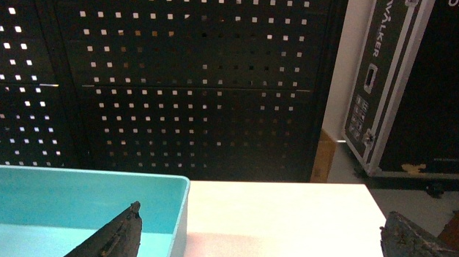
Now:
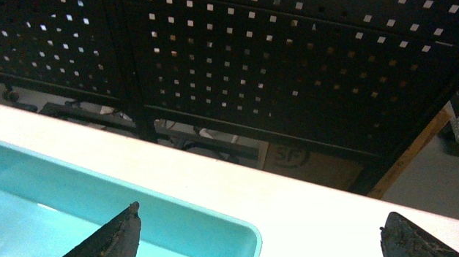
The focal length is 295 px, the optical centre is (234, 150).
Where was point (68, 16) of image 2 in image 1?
[31, 116]
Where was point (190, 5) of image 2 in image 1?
[130, 92]
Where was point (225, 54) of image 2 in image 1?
[161, 123]
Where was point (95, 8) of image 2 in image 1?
[55, 106]
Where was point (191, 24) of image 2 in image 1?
[132, 106]
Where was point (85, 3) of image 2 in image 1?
[46, 103]
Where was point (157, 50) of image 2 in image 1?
[107, 130]
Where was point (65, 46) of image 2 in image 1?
[26, 141]
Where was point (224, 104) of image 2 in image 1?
[167, 165]
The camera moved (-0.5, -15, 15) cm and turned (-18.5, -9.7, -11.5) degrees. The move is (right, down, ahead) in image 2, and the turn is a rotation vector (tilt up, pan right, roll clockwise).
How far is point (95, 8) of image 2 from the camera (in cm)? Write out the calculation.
Same point in image 1: (55, 106)
Lens distortion: small
Without the rotation = (55, 106) rotated by (18.5, 9.7, 11.5) degrees = (123, -24)
Disparity in y = -24 - 8 = -32 px
Pixels from centre = -24 - 150 = -174 px
Depth = (focal length * move down - pixels from centre * move ahead) / disparity = (295 * (-15) - (-174) * 15) / (-32) = (-4425 - (-2610)) / (-32) = -1815 / (-32) = 56.7 cm
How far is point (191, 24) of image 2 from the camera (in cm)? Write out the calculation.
Same point in image 1: (132, 106)
Lens distortion: small
Without the rotation = (132, 106) rotated by (18.5, 9.7, 11.5) degrees = (198, -12)
Disparity in y = -12 - 24 = -36 px
Pixels from centre = -12 - 150 = -162 px
Depth = (focal length * move down - pixels from centre * move ahead) / disparity = (295 * (-15) - (-162) * 15) / (-36) = (-4425 - (-2430)) / (-36) = -1995 / (-36) = 55.4 cm
